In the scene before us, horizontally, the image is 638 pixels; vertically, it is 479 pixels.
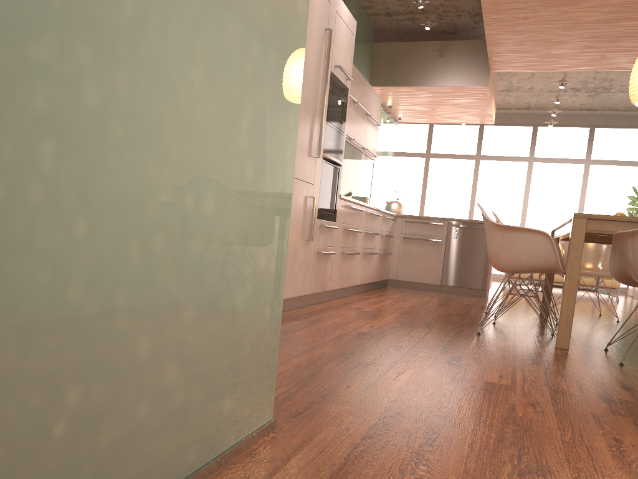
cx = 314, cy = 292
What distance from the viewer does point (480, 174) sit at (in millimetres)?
11251

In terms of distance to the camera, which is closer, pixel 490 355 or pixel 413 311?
pixel 490 355

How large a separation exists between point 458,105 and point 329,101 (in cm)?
461

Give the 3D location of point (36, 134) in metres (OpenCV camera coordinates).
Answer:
(-0.34, -0.19, 0.67)

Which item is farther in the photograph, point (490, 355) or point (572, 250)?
point (572, 250)

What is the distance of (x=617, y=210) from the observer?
10.5 m

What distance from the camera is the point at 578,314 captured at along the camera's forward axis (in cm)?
554

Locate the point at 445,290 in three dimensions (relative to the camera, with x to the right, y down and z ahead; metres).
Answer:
(1.58, -0.02, 6.62)

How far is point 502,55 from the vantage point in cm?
633

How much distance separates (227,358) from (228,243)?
25 cm

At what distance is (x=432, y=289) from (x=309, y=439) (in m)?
5.44

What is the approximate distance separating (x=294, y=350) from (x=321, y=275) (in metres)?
1.90

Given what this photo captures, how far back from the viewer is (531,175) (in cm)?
1091

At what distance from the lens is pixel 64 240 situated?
0.73 metres

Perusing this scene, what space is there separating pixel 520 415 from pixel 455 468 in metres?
0.60

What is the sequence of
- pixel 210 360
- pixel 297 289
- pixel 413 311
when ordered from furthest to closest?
pixel 413 311 > pixel 297 289 > pixel 210 360

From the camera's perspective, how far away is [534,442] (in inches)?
62.7

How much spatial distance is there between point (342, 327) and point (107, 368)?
2.53 metres

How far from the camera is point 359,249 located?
212 inches

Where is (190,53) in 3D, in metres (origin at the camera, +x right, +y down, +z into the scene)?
(-0.21, -0.41, 0.94)

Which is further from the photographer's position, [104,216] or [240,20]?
[240,20]

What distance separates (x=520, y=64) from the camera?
6.57 metres

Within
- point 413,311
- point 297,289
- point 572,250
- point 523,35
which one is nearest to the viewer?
point 572,250
